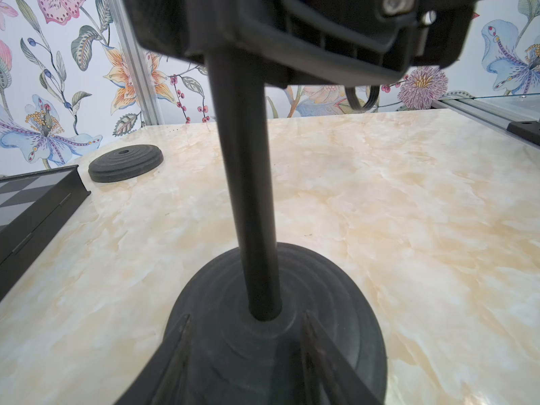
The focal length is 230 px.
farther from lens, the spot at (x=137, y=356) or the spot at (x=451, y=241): the spot at (x=451, y=241)
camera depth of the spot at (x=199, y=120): 0.644 m
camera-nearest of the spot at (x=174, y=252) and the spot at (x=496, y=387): the spot at (x=496, y=387)
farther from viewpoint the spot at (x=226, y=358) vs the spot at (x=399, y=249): the spot at (x=399, y=249)
